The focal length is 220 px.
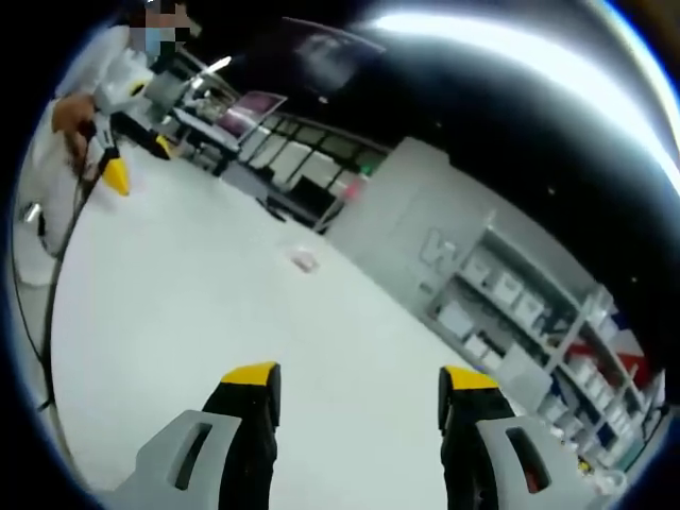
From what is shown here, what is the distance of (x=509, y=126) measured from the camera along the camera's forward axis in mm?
1652

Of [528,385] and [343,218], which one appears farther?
[343,218]

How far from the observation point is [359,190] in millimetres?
3095

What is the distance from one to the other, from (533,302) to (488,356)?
2.399 feet

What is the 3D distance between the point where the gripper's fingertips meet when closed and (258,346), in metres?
0.13

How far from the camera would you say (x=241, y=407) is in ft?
0.21

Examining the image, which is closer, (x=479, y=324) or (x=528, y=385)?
(x=528, y=385)

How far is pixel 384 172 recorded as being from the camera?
303.1cm

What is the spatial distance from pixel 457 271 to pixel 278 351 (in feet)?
7.00

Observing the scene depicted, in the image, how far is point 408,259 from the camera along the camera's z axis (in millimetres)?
2814

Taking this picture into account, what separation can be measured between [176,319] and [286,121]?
5.81 meters

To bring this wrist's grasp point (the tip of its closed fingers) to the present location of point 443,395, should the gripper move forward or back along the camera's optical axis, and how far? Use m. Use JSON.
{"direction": "back", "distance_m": 0.038}

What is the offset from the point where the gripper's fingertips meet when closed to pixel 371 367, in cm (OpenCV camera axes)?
(1.6, 10.3, 19.5)

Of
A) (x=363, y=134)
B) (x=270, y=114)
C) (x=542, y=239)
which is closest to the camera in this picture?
(x=270, y=114)

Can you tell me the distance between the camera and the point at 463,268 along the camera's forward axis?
2160 millimetres

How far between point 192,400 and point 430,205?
3.08 metres

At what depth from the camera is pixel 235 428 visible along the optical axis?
51 millimetres

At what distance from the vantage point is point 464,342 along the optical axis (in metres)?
2.10

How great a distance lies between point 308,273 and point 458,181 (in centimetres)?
297.8

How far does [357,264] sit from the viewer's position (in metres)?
2.97

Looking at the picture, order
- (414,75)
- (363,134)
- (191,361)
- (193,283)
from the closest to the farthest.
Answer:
(191,361)
(193,283)
(414,75)
(363,134)

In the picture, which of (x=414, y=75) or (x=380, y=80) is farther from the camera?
(x=380, y=80)

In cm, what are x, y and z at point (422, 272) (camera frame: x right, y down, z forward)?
(86.5, 9.6, 274.4)

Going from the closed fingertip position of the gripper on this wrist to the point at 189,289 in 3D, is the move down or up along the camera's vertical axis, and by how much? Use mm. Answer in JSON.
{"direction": "up", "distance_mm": 30}

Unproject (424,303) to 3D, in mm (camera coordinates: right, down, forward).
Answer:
(882, 479, 2681)

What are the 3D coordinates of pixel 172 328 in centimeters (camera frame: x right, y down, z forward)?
(-14.5, 5.1, 13.1)

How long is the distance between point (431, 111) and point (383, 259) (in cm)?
217.6
